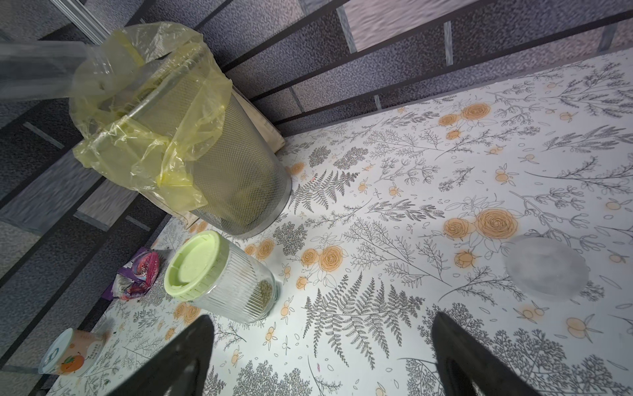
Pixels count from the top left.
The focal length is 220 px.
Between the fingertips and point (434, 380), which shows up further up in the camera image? the fingertips
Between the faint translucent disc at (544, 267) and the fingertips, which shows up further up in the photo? the faint translucent disc at (544, 267)
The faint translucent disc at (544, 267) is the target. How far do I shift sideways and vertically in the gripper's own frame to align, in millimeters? right 225 mm, then down 68 mm
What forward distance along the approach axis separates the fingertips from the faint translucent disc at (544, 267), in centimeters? approximately 11.0 cm
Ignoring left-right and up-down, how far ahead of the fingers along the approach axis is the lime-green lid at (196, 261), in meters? approximately 0.148 m
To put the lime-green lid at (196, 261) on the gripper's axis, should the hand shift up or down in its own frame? down
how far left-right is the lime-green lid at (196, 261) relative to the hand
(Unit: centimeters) left 15.4 cm
